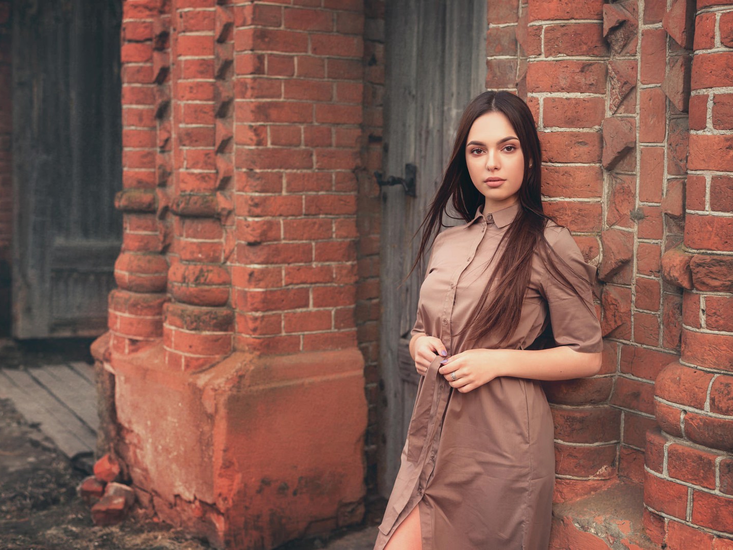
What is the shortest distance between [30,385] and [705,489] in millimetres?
5523

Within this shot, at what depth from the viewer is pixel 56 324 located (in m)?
6.93

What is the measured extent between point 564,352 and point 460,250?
40 cm

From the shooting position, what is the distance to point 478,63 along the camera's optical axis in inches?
132

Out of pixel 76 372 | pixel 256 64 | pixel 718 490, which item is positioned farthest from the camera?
pixel 76 372

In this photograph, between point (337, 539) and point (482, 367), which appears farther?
point (337, 539)

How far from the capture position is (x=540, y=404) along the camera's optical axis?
229cm

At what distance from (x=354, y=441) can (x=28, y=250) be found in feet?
13.9

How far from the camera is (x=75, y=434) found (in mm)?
5302

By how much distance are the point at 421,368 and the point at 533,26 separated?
40.1 inches

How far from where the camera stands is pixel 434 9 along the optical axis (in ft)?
11.6

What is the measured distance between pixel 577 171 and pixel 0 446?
4.28m

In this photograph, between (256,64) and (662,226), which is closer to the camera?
(662,226)

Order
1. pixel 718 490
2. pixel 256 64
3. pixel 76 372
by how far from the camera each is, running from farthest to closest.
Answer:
pixel 76 372, pixel 256 64, pixel 718 490

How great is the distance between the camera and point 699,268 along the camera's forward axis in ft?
6.72

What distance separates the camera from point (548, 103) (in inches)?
93.4

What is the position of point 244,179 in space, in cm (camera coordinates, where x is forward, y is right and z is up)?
(359, -52, 41)

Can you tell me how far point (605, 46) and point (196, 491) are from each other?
2.55m

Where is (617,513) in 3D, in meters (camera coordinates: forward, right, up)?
(2.33, 0.70, -0.66)

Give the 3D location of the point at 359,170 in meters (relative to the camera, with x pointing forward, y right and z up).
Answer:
(3.85, -0.03, 0.48)

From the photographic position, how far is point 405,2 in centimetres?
370

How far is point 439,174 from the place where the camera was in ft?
11.7
